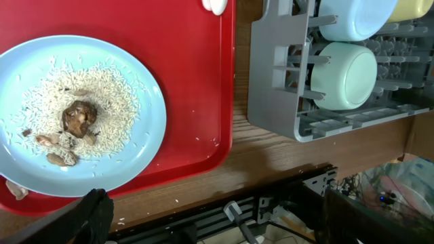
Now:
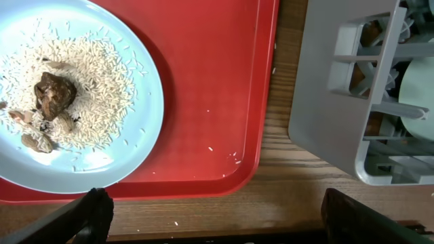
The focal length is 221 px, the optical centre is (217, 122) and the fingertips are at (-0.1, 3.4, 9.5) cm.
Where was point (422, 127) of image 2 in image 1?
[324, 103]
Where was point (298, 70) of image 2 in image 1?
[250, 74]
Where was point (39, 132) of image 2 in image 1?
[66, 149]
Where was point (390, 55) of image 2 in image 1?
[305, 67]
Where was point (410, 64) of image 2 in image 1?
[314, 65]
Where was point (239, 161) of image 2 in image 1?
[217, 144]
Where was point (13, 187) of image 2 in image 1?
[35, 198]
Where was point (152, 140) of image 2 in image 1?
[158, 140]
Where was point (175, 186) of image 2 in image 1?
[175, 171]
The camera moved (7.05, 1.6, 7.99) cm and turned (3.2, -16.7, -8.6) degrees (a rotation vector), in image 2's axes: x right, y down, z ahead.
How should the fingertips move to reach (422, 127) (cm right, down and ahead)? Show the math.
In image 1: (324, 103)
Lens distortion: small
Corrected for the turn = (324, 103) rotated by (-3.2, 16.7, 8.6) degrees = (420, 138)
Shift in y = 138 - 127 = 11 px
Pixels from centre = 138 - 122 = 16 px
Depth = (focal length * move down - pixels from centre * move ahead) / shift = (221 * 1.6 - 16 * 7.99) / 11 = (353.6 - 127.84) / 11 = 225.76 / 11 = 20.5 cm
Right of the camera: about 19.3 cm
Down from the camera: about 0.5 cm
Offset = (right, down, depth) - fingertips = (19.3, 0.5, 20.5) - (-0.1, 3.4, 9.5) = (19.4, -2.9, 11.0) cm
Would closing now pinch that exact spot? no
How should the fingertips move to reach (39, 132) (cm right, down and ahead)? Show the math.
In image 1: (66, 149)
Lens distortion: small
Corrected for the turn = (66, 149) rotated by (-3.2, 16.7, 8.6) degrees = (143, 142)
Shift in x = 143 - 39 = 104 px
Pixels from centre = 143 - 217 = -74 px
Depth = (focal length * move right - pixels from centre * move ahead) / shift = (221 * 7.05 - (-74) * 7.99) / 104 = (1558.05 - (-591.26)) / 104 = 2149.31 / 104 = 20.7 cm
Right of the camera: about -16.9 cm
Down from the camera: about 1.0 cm
Offset = (right, down, depth) - fingertips = (-16.9, 1.0, 20.7) - (-0.1, 3.4, 9.5) = (-16.8, -2.4, 11.2) cm
Would closing now pinch that exact spot? no
